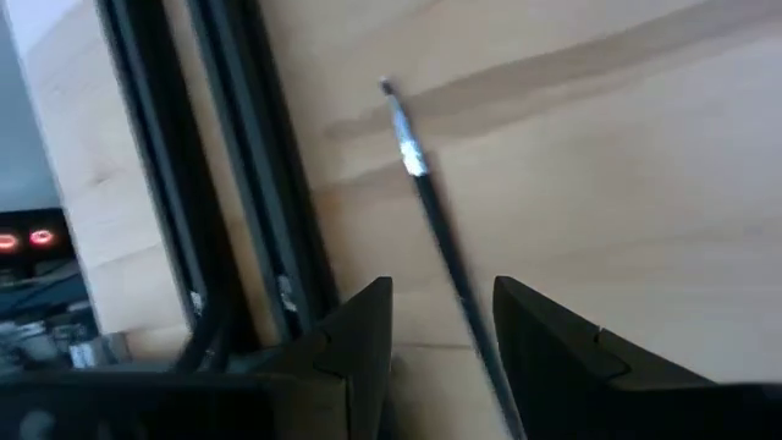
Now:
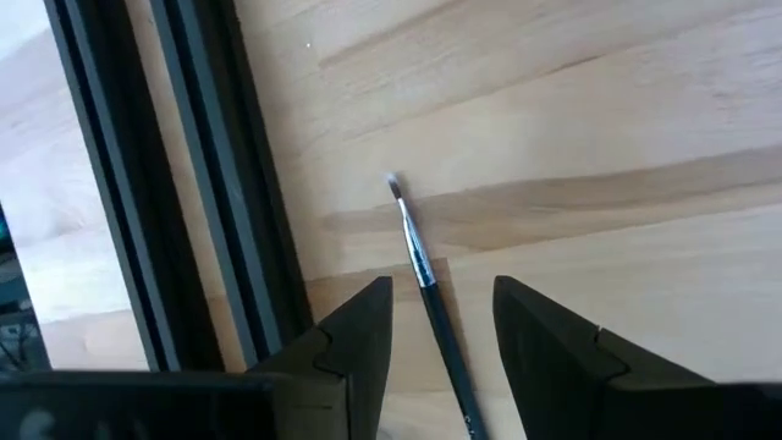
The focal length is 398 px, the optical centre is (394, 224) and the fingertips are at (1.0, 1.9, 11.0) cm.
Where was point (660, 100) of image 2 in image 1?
out of view
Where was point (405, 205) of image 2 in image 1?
[397, 104]
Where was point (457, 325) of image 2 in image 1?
[449, 212]
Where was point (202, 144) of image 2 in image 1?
[219, 73]
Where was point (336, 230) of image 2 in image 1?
[337, 138]
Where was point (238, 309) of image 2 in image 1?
[255, 230]
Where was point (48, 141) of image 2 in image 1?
[89, 95]
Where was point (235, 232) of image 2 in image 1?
[251, 158]
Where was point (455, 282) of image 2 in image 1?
[446, 170]
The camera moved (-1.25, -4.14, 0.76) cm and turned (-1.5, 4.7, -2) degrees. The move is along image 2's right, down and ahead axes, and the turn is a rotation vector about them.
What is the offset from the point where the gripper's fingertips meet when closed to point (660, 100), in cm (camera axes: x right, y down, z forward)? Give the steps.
In image 1: out of view, so can't triangulate
Depth ≈ 10.6 cm
Right of the camera = (x − centre x) × depth / focal length = (660 − 394) × 10.6 / 398 = 7.1 cm
Down from the camera = (y − centre y) × depth / focal length = (100 − 224) × 10.6 / 398 = -3.3 cm
Offset = (right, down, depth) − fingertips = (7.1, -3.3, 10.6) − (1.0, 1.9, 11.0) = (6.1, -5.2, -0.4) cm
Would the fingertips close on that exact spot? no
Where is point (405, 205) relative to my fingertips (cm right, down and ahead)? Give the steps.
In image 1: (397, 104)
Lens distortion: small
With the camera's turn undone = (397, 104) rotated by (1.5, -4.7, 2) degrees = (369, 92)
Parallax in y = 92 − 205 = -113 px
Pixels from centre = 92 − 224 = -132 px
Depth = (focal length × move down − pixels from centre × move ahead) / parallax = (398 × (-4.14) − (-132) × 0.76) / (-113) = (-1647.72 − (-100.32)) / (-113) = -1547.4 / (-113) = 13.7 cm
Right of the camera = (x − centre x) × depth / focal length = (405 − 394) × 13.7 / 398 = 0.4 cm
Down from the camera = (y − centre y) × depth / focal length = (205 − 224) × 13.7 / 398 = -0.7 cm
Offset = (right, down, depth) − fingertips = (0.4, -0.7, 13.7) − (1.0, 1.9, 11.0) = (-0.6, -2.6, 2.7) cm
Would the fingertips close on that exact spot? no
